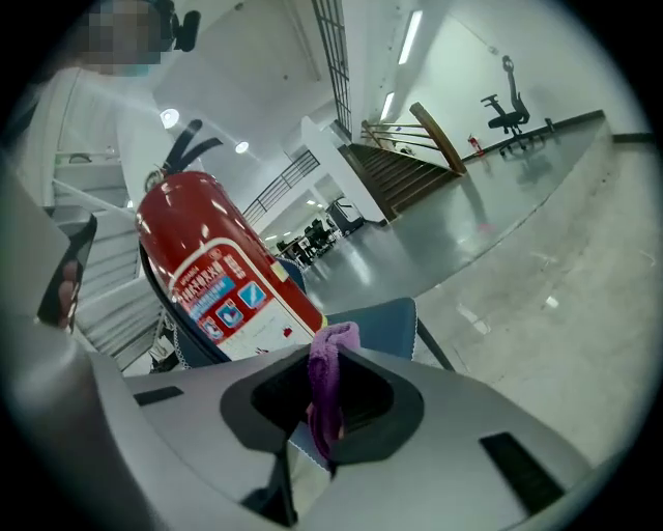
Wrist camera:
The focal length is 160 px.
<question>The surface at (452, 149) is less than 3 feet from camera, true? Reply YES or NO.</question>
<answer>NO.</answer>
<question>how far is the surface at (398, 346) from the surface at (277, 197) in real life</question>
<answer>20.9 feet.</answer>
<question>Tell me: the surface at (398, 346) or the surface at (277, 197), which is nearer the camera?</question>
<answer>The surface at (398, 346).</answer>
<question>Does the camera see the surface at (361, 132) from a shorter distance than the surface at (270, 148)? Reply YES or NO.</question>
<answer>YES.</answer>
